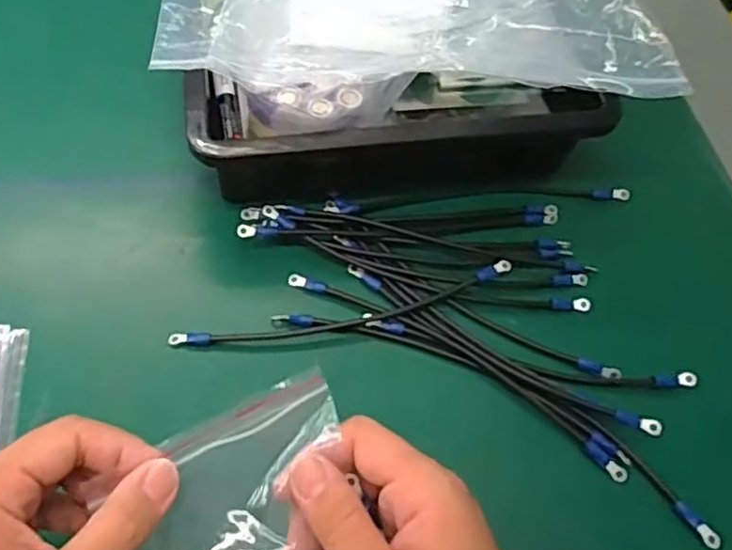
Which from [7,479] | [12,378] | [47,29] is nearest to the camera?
[7,479]

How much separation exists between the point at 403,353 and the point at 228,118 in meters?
0.209

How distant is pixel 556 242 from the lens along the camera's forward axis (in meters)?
0.500

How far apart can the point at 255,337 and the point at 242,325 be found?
0.012 metres

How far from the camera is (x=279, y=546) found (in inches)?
13.10

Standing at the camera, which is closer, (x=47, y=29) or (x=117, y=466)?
(x=117, y=466)

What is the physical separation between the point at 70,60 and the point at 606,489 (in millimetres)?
523

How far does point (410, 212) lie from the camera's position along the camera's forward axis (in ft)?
1.620

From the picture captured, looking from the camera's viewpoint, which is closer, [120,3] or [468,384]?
[468,384]

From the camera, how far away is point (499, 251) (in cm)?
48.7

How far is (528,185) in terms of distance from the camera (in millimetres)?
517

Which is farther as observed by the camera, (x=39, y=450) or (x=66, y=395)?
(x=66, y=395)

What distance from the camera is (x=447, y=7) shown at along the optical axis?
1.579 feet

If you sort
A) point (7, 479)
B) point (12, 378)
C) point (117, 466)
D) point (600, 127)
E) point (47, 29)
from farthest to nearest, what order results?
point (47, 29), point (600, 127), point (12, 378), point (117, 466), point (7, 479)

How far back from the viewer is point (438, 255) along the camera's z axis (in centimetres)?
48.2

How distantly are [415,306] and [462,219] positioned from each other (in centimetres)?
7.9

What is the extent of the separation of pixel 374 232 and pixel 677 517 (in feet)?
0.783

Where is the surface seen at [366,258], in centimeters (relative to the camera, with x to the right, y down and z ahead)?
(0.0, -1.3, 47.6)

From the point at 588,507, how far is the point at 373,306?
165 mm

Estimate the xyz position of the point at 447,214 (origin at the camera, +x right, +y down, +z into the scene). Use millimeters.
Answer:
(57, -44, 495)

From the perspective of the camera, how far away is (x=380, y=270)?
473mm

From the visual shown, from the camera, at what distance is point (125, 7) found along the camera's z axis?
23.58 inches

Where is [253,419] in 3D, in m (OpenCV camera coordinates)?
(-0.054, 0.067, 0.334)
